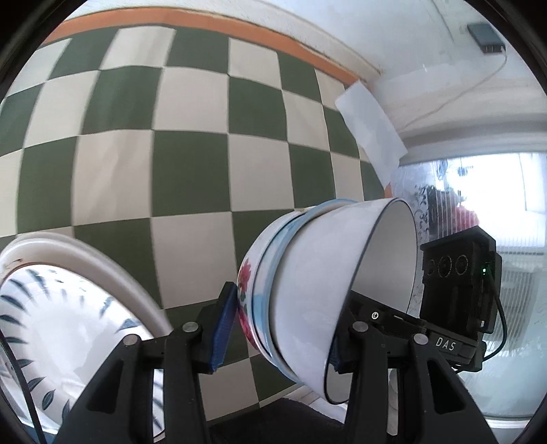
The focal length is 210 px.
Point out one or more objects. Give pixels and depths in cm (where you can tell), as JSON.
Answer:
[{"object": "plate", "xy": [68, 307]}, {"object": "checked table", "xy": [154, 137], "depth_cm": 15.0}]

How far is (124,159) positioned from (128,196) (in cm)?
3.4

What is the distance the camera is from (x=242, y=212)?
0.204 meters

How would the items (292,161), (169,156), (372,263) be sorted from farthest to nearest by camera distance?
1. (292,161)
2. (169,156)
3. (372,263)

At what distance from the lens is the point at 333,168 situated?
0.280 m

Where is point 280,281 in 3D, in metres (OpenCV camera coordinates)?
(0.002, 0.022, 0.092)

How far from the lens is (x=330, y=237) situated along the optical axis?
8.6 centimetres

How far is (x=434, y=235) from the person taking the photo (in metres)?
0.402

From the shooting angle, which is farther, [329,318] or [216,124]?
[216,124]

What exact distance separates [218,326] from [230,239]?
122 mm

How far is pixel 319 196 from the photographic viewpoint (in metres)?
0.263

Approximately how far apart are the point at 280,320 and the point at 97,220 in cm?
16.1

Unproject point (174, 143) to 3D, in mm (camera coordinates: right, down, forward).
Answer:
(-92, -80, 162)

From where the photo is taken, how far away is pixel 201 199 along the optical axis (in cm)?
18.0

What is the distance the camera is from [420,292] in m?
0.432

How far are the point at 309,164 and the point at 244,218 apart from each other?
0.373 ft

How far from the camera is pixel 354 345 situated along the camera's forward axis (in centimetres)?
7.1

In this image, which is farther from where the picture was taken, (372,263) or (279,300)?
(372,263)
